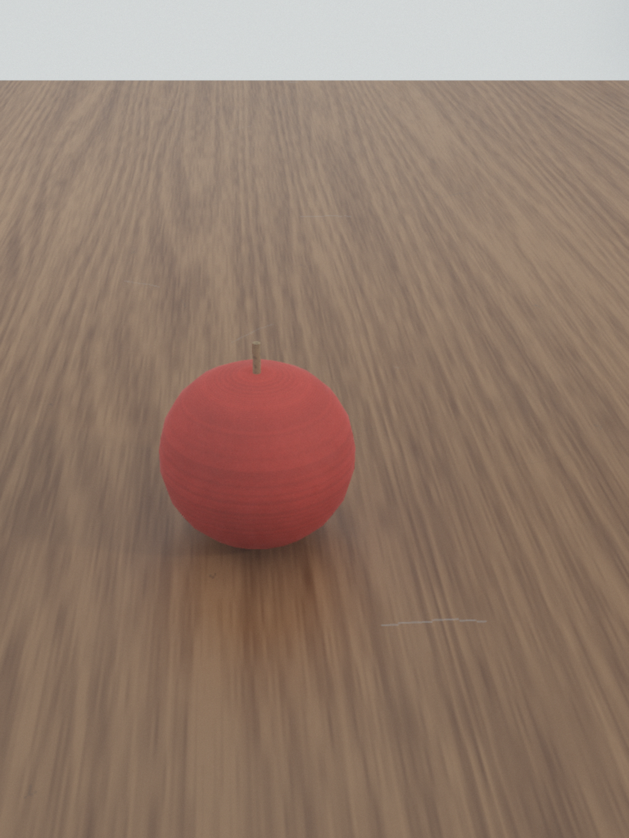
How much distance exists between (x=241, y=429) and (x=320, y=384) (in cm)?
3.5

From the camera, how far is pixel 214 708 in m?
0.29

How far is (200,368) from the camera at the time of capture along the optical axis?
1.543ft

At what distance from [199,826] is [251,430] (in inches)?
4.46

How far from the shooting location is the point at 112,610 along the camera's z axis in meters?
0.33

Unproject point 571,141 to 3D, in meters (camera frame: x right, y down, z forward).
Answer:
(0.191, -0.206, 0.813)

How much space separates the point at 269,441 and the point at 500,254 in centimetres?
31.7

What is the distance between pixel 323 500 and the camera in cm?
33.3

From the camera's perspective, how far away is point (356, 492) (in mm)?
386

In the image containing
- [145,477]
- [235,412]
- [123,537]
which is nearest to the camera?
[235,412]

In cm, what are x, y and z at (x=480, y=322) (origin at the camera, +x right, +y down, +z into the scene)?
(7.9, -4.6, 51.8)

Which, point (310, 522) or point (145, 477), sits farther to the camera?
point (145, 477)

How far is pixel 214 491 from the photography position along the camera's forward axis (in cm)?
32.5

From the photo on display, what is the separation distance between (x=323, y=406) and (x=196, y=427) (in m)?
0.04

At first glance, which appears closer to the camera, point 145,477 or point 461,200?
point 145,477

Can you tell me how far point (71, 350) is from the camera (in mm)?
484

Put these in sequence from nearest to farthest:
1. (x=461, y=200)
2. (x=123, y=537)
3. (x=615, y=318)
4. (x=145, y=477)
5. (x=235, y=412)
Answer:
(x=235, y=412), (x=123, y=537), (x=145, y=477), (x=615, y=318), (x=461, y=200)

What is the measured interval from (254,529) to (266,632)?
31 mm

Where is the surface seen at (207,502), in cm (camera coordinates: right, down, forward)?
(-3.2, 2.5, 32.8)

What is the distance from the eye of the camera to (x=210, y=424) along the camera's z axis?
325 mm

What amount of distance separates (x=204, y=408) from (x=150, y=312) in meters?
0.20

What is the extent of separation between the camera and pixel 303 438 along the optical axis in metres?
0.33

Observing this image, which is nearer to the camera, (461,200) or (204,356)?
(204,356)
